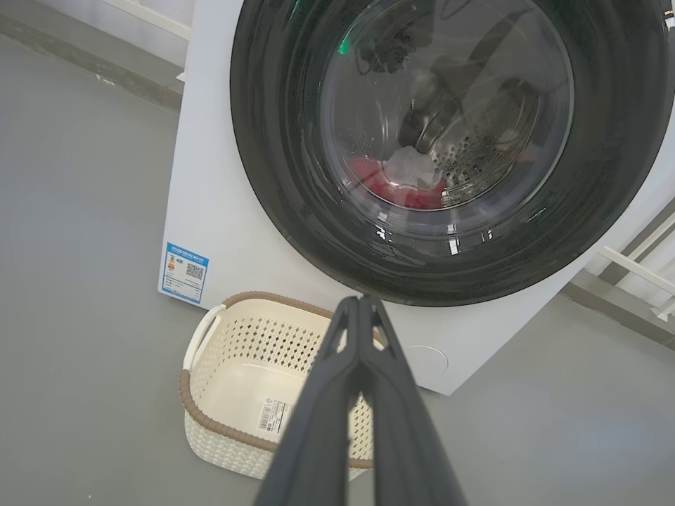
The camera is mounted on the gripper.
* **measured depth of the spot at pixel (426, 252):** 45.4 centimetres
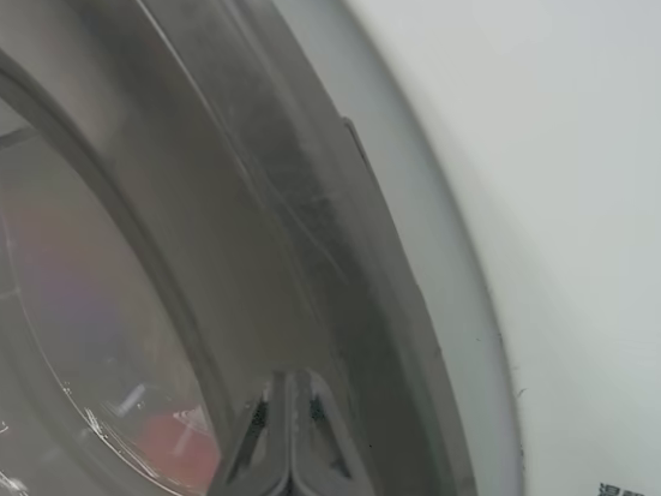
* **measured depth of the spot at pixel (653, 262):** 9.6 centimetres
